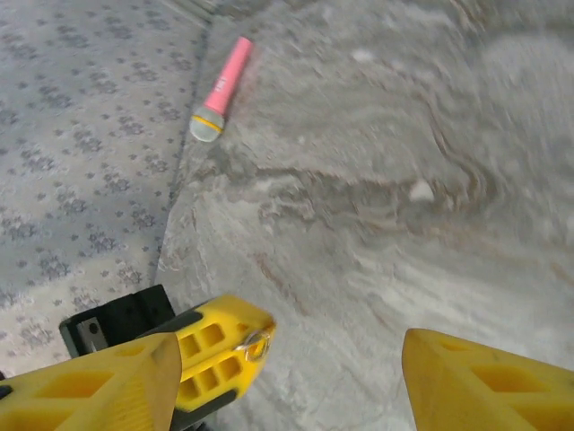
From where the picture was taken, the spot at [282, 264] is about 16 inches away.
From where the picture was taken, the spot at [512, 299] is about 9 inches away.
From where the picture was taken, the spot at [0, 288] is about 22 inches away.
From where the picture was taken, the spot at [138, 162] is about 28 inches away.
